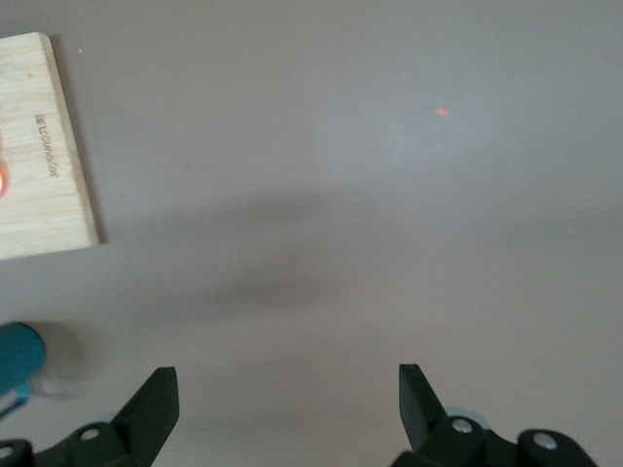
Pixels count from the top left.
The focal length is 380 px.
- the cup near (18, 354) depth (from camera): 44.3 centimeters
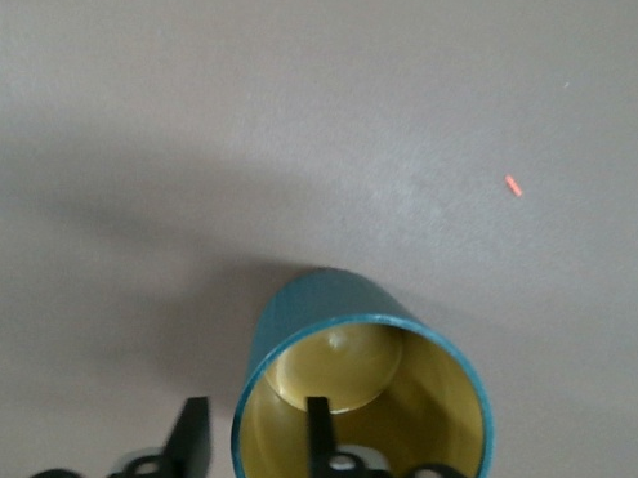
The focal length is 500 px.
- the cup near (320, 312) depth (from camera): 16.1 centimeters
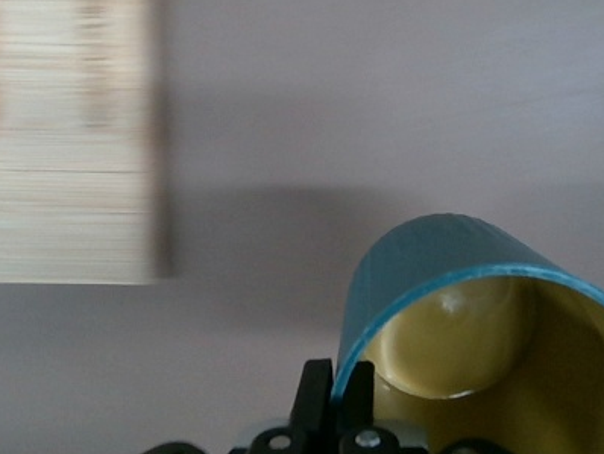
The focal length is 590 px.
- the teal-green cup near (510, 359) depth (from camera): 21.3 centimeters
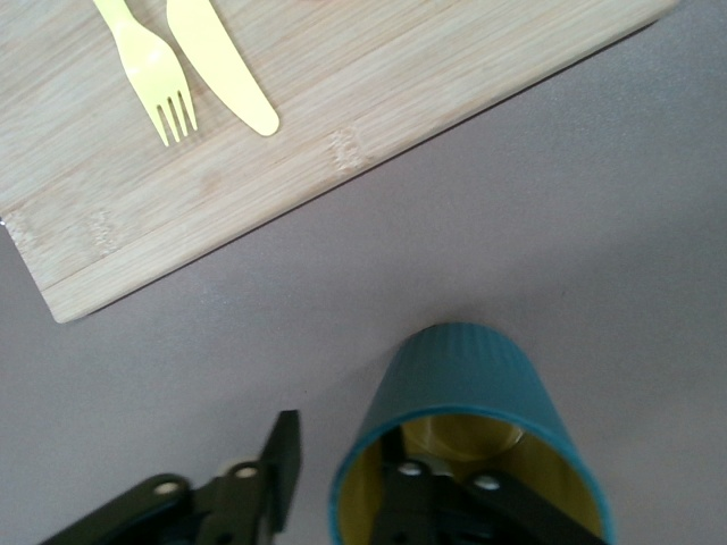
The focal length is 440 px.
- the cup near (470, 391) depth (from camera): 13.5 centimeters
